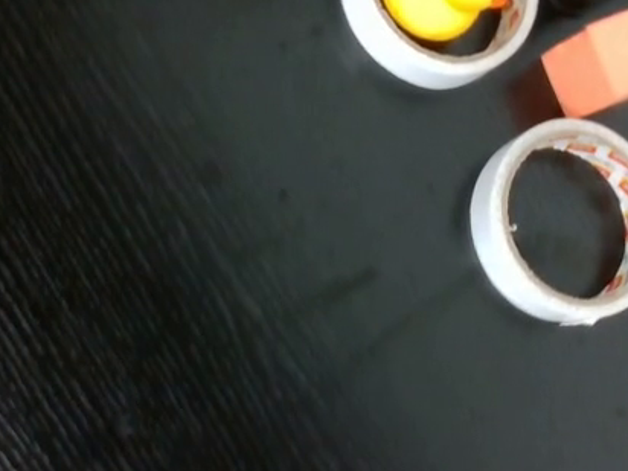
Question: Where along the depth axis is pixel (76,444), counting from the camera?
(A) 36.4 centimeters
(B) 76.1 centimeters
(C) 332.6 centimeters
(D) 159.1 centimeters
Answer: (A) 36.4 centimeters

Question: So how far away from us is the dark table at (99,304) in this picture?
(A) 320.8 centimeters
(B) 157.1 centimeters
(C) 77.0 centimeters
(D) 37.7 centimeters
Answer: (D) 37.7 centimeters

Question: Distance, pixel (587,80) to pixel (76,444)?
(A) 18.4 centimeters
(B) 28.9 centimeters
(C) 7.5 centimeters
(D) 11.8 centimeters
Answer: (B) 28.9 centimeters

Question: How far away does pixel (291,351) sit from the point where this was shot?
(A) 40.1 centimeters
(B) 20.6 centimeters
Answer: (A) 40.1 centimeters

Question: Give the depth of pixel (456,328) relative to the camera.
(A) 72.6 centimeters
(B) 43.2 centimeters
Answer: (B) 43.2 centimeters

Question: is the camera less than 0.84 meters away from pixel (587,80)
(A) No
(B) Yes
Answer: (B) Yes

